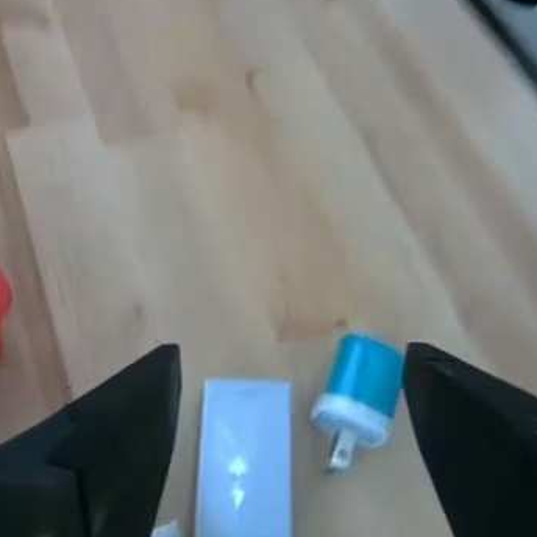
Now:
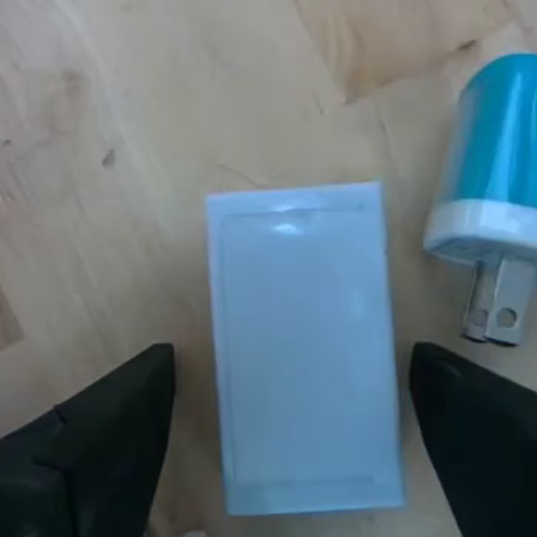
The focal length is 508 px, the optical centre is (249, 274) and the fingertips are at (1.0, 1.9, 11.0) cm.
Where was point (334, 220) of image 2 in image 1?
[268, 398]
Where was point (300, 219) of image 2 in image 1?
[251, 395]
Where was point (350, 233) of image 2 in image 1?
[274, 404]
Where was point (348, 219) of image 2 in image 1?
[274, 398]
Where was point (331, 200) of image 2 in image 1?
[267, 388]
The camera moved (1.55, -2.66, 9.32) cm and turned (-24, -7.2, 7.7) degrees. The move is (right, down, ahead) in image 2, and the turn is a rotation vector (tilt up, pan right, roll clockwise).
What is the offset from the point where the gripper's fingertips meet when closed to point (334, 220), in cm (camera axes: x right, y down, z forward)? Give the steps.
In image 1: (268, 398)
Lens distortion: small
With the camera's turn undone = (268, 398) rotated by (24, 7.2, -7.7) degrees = (335, 174)
Disparity in y = 174 − 220 = -46 px
Pixels from centre = 174 − 274 = -100 px
Depth = (focal length × move down − pixels from centre × move ahead) / disparity = (508 × (-2.66) − (-100) × 9.32) / (-46) = (-1351.28 − (-932)) / (-46) = -419.28 / (-46) = 9.1 cm
Right of the camera = (x − centre x) × depth / focal length = (334 − 249) × 9.1 / 508 = 1.5 cm
Down from the camera = (y − centre y) × depth / focal length = (220 − 274) × 9.1 / 508 = -1.0 cm
Offset = (right, down, depth) − fingertips = (1.5, -1.0, 9.1) − (1.0, 1.9, 11.0) = (0.5, -2.9, -1.9) cm
Is that point where the fingertips would close? no
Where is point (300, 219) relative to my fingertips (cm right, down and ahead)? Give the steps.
In image 1: (251, 395)
Lens distortion: small
With the camera's turn undone = (251, 395) rotated by (24, 7.2, -7.7) degrees = (317, 174)
Disparity in y = 174 − 219 = -45 px
Pixels from centre = 174 − 274 = -100 px
Depth = (focal length × move down − pixels from centre × move ahead) / disparity = (508 × (-2.66) − (-100) × 9.32) / (-45) = (-1351.28 − (-932)) / (-45) = -419.28 / (-45) = 9.3 cm
Right of the camera = (x − centre x) × depth / focal length = (300 − 249) × 9.3 / 508 = 0.9 cm
Down from the camera = (y − centre y) × depth / focal length = (219 − 274) × 9.3 / 508 = -1.0 cm
Offset = (right, down, depth) − fingertips = (0.9, -1.0, 9.3) − (1.0, 1.9, 11.0) = (-0.1, -2.9, -1.7) cm
Is that point where the fingertips would close? no
